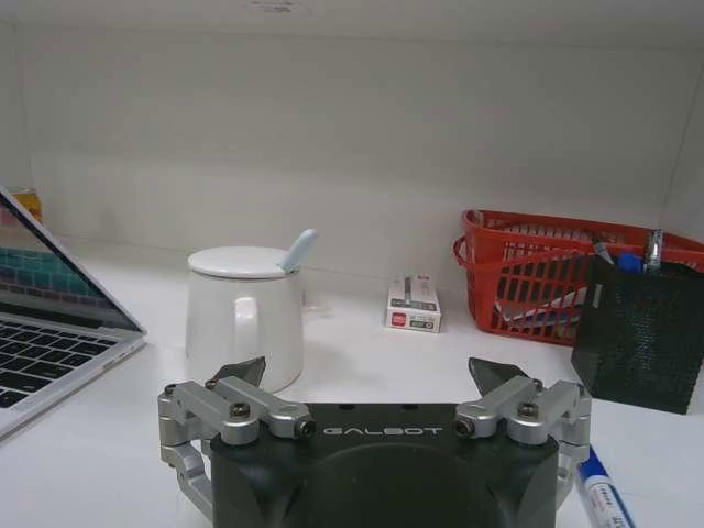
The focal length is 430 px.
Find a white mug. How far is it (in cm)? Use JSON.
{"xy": [245, 303], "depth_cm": 28.7}
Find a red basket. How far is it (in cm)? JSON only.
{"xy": [524, 261], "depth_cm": 42.3}
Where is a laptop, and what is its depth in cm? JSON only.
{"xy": [64, 329], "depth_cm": 37.6}
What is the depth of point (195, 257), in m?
0.320
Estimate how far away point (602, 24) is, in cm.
43.9
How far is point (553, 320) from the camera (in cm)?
45.0
